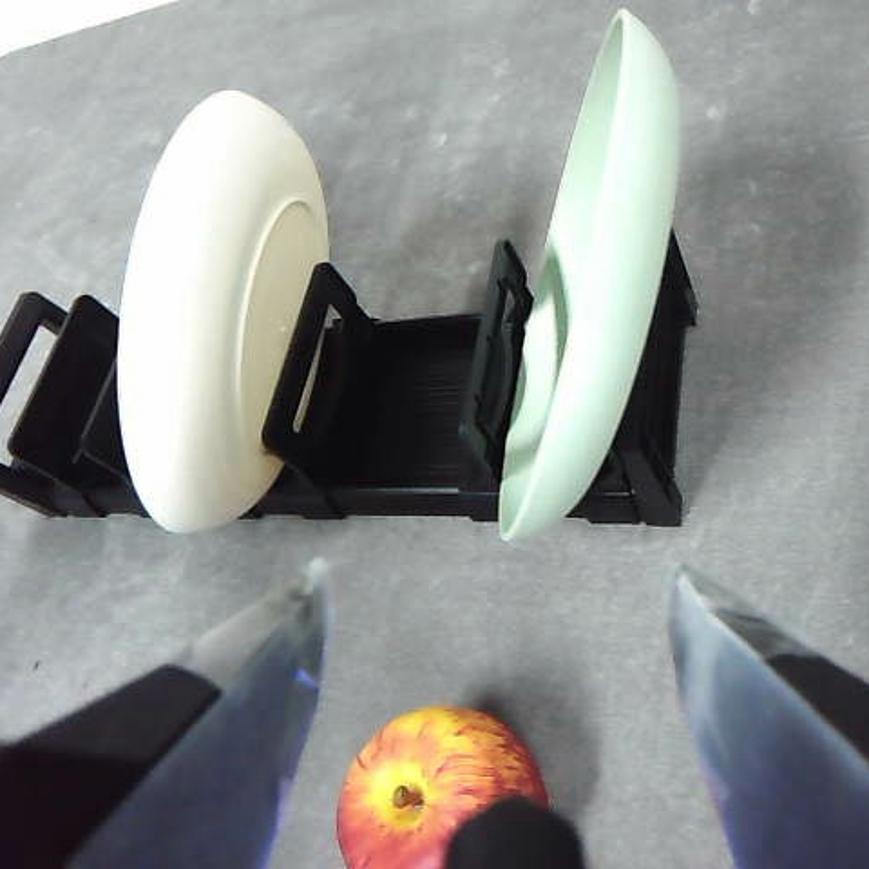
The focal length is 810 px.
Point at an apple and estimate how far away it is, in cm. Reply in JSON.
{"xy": [435, 797], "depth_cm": 27.8}
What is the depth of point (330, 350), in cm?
45.6
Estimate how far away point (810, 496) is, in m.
0.342
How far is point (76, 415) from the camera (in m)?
0.483
